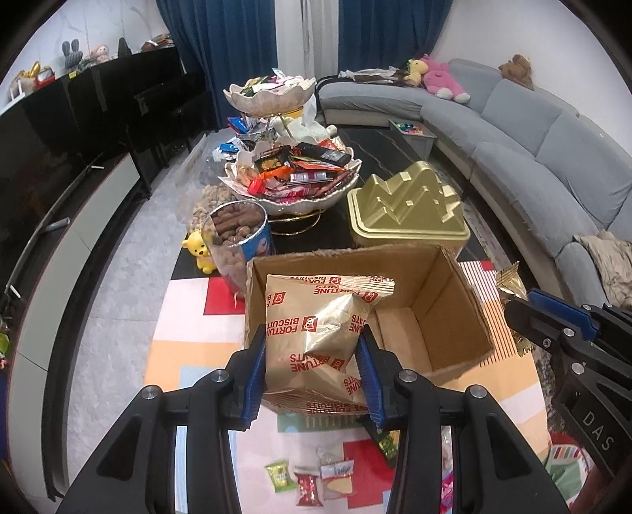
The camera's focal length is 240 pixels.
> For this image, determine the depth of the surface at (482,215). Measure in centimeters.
113.1 cm.
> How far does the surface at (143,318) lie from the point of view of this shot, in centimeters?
Estimated at 83.2 cm.
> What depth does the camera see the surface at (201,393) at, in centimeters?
About 6.5 cm from the camera.
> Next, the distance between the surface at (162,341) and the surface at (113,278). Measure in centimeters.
I get 100.3 cm.
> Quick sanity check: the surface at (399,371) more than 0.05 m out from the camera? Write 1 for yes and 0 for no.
1
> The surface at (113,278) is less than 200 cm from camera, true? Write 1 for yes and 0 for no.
1
